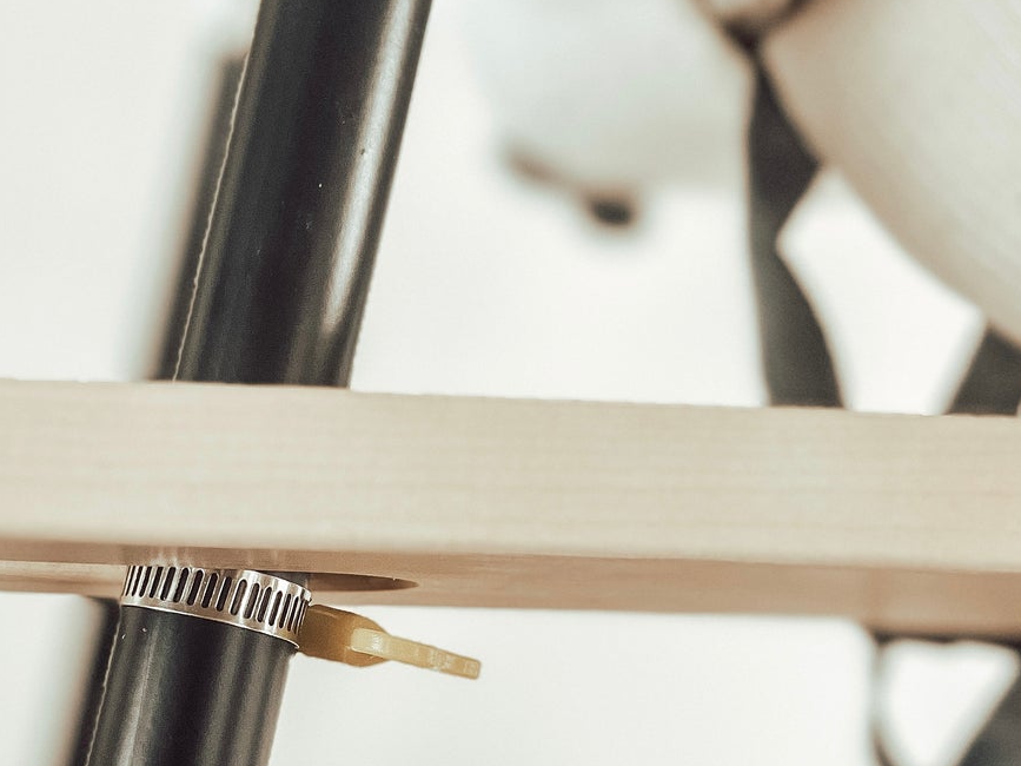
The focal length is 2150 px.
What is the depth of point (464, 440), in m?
0.284
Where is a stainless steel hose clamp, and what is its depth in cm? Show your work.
Pixel: (221, 596)
Opposite edges: (126, 581), (306, 611)
Apparent span = √((306 - 126)² + (611 - 581)²) = 182 px
Actual span ≈ 2.8 cm
Distance from the camera = focal length · actual span / apparent span = 2150 · 2.8 / 182 = 33.1 cm
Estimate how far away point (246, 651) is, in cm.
33.0
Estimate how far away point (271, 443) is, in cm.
28.7
